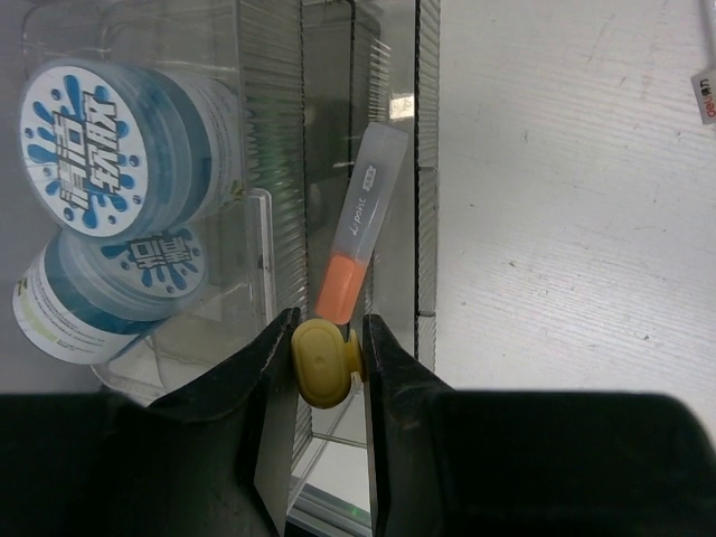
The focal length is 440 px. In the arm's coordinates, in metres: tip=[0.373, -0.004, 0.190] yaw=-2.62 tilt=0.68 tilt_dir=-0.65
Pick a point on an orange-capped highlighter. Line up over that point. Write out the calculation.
Orange-capped highlighter: pixel (384, 145)
Spot straight below the gripper: (333, 322)
Error right in the image ≈ -0.009 m, ignoring height (the point only appears right of the landing spot because of the viewpoint)
Error up in the image ≈ 0.059 m
Image right, in the arm's axes = (cos(yaw), sin(yaw)) = (cos(-2.62), sin(-2.62)) = (-0.867, -0.498)
Image up, in the arm's axes = (-sin(yaw), cos(yaw)) = (0.498, -0.867)
Move = error right * image right + error up * image up = -0.009 * (-0.867, -0.498) + 0.059 * (0.498, -0.867) = (0.037, -0.047) m
Goal = tip + move = (0.373, -0.004) + (0.037, -0.047) = (0.410, -0.051) m
Distance to move = sqrt(0.037^2 + (-0.047)^2) = 0.060 m
Lined up before the move (within 0.02 m)? 0.060 >= 0.02, so no
